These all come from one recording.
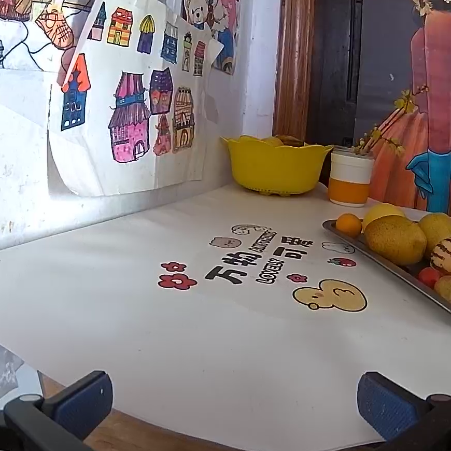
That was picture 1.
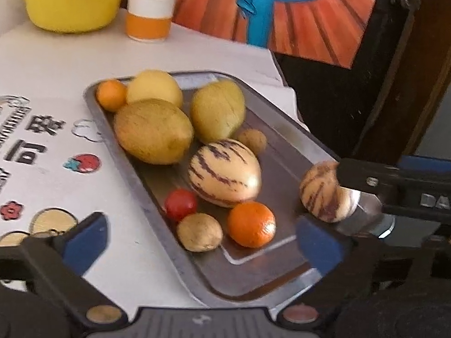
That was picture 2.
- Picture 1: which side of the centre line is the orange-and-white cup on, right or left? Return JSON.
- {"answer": "right"}
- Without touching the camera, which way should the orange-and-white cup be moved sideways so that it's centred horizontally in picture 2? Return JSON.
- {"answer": "right"}
